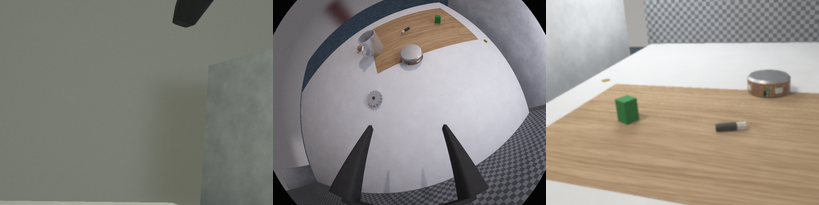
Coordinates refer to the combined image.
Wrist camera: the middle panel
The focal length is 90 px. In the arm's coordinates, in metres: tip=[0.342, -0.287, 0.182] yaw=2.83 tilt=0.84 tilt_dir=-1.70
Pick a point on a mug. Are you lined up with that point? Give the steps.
Mug: pixel (370, 44)
Going straight down, the gripper lands at: (418, 123)
Offset right in the picture ≈ -0.171 m
Offset up in the picture ≈ 0.302 m
Picture right, in the arm's axes = (cos(yaw), sin(yaw)) = (cos(2.83), sin(2.83)) = (-0.952, 0.307)
Picture up, in the arm's axes = (-sin(yaw), cos(yaw)) = (-0.307, -0.952)
Move = offset right × picture right + offset up × picture up = -0.171 × (-0.952, 0.307) + 0.302 × (-0.307, -0.952) = (0.070, -0.340) m
Target = tip + move = (0.342, -0.287) + (0.070, -0.340) = (0.412, -0.627) m
Distance to move = √(0.070² + (-0.340)²) = 0.347 m
Lined up (within 0.02 m)? 0.347 ≥ 0.02, so no
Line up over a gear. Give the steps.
Gear: pixel (377, 99)
Going straight down, the gripper lands at: (418, 123)
Offset right in the picture ≈ -0.141 m
Offset up in the picture ≈ 0.081 m
Picture right, in the arm's axes = (cos(yaw), sin(yaw)) = (cos(2.83), sin(2.83)) = (-0.952, 0.307)
Picture up, in the arm's axes = (-sin(yaw), cos(yaw)) = (-0.307, -0.952)
Move = offset right × picture right + offset up × picture up = -0.141 × (-0.952, 0.307) + 0.081 × (-0.307, -0.952) = (0.109, -0.120) m
Target = tip + move = (0.342, -0.287) + (0.109, -0.120) = (0.451, -0.407) m
Distance to move = √(0.109² + (-0.120)²) = 0.162 m
Lined up already (within 0.02 m)? 0.162 ≥ 0.02, so no
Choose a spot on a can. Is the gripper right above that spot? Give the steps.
Can: pixel (411, 54)
Going straight down, the gripper lands at: (418, 123)
Offset right in the picture ≈ -0.012 m
Offset up in the picture ≈ 0.234 m
Picture right, in the arm's axes = (cos(yaw), sin(yaw)) = (cos(2.83), sin(2.83)) = (-0.952, 0.307)
Picture up, in the arm's axes = (-sin(yaw), cos(yaw)) = (-0.307, -0.952)
Move = offset right × picture right + offset up × picture up = -0.012 × (-0.952, 0.307) + 0.234 × (-0.307, -0.952) = (-0.060, -0.226) m
Target = tip + move = (0.342, -0.287) + (-0.060, -0.226) = (0.282, -0.513) m
Distance to move = √((-0.060)² + (-0.226)²) = 0.234 m
Lined up (within 0.02 m)? 0.234 ≥ 0.02, so no
